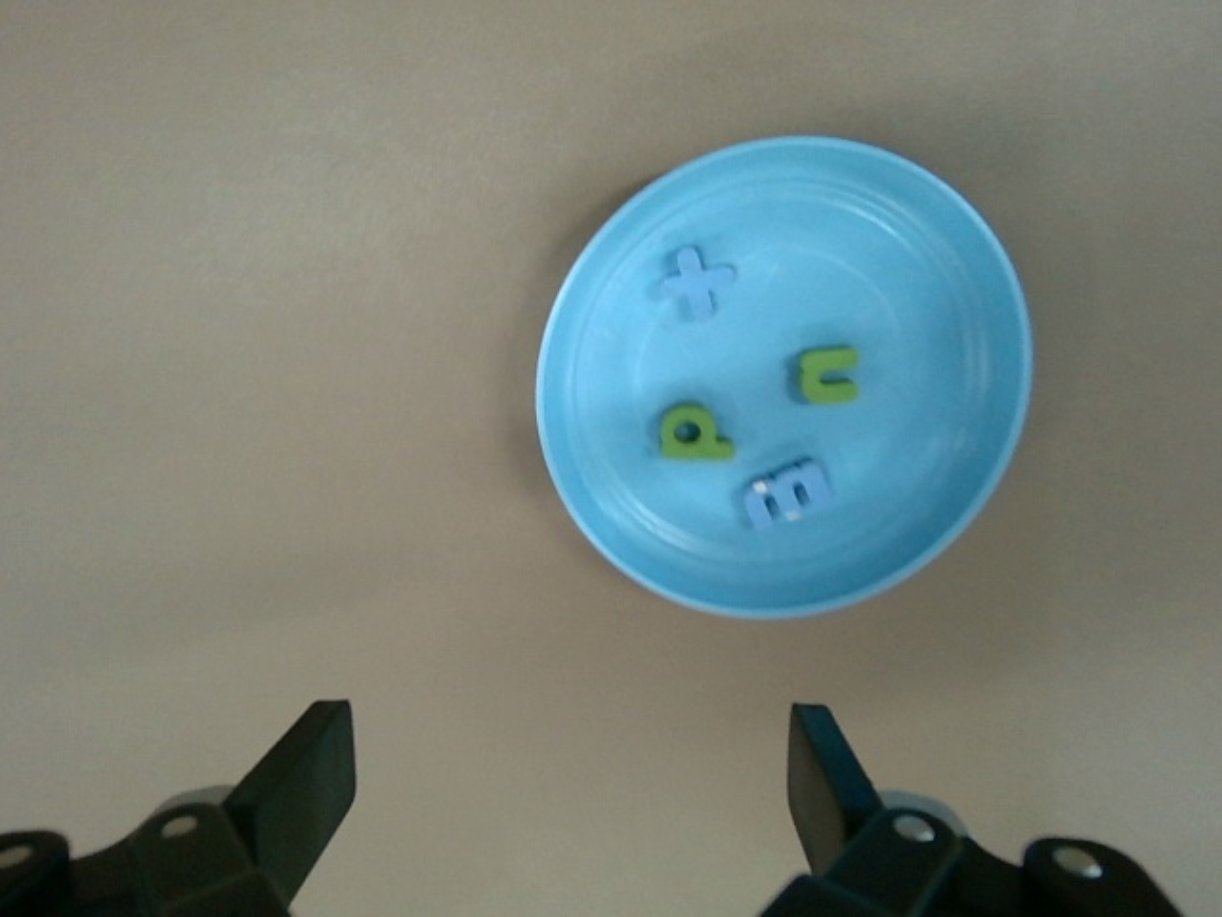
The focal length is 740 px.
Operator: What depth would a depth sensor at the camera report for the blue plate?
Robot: Roughly 315mm
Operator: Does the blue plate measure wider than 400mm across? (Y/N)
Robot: N
